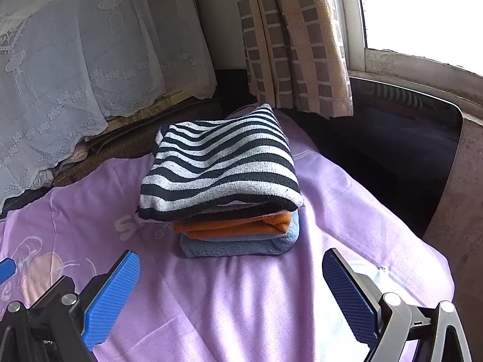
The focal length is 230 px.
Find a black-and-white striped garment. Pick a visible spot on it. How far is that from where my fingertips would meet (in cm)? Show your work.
Where the fingertips would meet: at (234, 250), depth: about 12.9 cm
Black-and-white striped garment: at (227, 168), depth: about 26.7 cm
Forward = object depth - fingertip depth = 26.7 - 12.9 = 13.8 cm
Right of the fingertips: about -0.7 cm
Down from the fingertips: about -5.9 cm
Straight-line distance = sqrt(forward^2 + right^2 + down^2) = sqrt(13.8^2 + (-0.7)^2 + (-5.9)^2) = 15.0 cm
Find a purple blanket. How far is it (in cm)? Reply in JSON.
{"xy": [251, 333], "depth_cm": 22.7}
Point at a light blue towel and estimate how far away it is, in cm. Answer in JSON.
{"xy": [194, 248], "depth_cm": 33.1}
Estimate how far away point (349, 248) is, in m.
0.288
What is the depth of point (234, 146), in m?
0.299
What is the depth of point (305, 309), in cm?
23.3
